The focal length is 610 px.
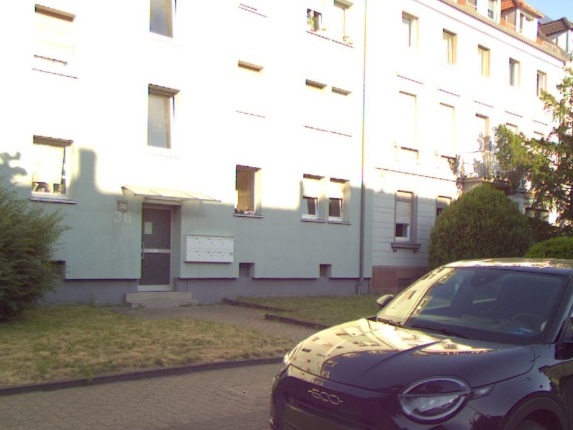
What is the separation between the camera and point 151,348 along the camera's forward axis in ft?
26.5

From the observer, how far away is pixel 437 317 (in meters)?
4.51

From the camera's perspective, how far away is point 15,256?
10.7m

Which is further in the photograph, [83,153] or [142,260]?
[142,260]

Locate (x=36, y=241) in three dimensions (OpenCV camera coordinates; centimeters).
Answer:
(-444, 47, 1088)

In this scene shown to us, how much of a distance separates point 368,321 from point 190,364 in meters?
3.82

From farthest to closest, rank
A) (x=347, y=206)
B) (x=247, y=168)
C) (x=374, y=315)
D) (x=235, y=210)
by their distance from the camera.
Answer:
(x=347, y=206)
(x=247, y=168)
(x=235, y=210)
(x=374, y=315)

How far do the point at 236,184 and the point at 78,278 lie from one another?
5.00 m

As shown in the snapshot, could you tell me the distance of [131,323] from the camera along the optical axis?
1025 centimetres

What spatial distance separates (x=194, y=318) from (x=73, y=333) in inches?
107

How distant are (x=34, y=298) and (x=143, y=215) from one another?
4.93 m

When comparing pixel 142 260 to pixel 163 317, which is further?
pixel 142 260

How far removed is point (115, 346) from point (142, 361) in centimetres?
89

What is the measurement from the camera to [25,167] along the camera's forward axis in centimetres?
1335

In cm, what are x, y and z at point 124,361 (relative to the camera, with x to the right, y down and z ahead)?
(-195, 170, 727)

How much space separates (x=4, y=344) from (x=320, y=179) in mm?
12664

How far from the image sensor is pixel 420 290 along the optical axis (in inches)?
198

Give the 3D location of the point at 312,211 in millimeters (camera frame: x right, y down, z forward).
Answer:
(801, -86, 19244)

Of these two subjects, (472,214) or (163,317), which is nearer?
(163,317)

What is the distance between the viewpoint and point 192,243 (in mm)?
15829

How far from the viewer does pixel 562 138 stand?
2337cm

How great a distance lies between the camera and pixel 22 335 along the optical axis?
8.87m

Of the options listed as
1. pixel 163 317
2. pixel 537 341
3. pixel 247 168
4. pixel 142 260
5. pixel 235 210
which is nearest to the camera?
pixel 537 341
